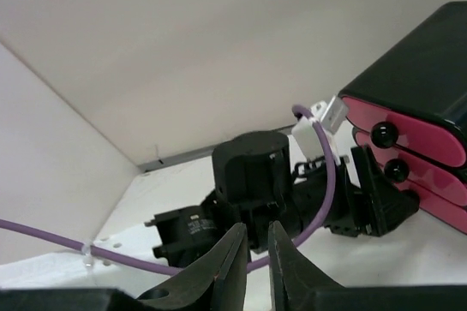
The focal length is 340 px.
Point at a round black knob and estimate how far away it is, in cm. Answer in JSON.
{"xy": [385, 133], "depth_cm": 36.4}
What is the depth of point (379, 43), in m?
0.62
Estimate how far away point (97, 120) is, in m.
0.92
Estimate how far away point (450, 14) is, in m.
0.42
